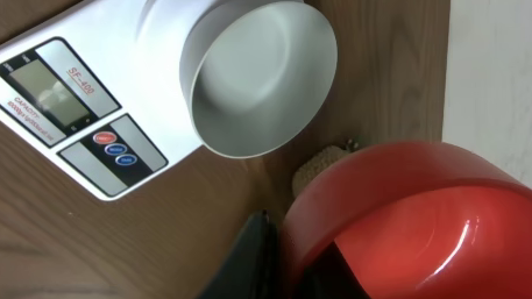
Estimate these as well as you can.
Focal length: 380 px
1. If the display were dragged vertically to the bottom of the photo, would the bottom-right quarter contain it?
no
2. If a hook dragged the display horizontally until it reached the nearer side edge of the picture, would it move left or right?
left
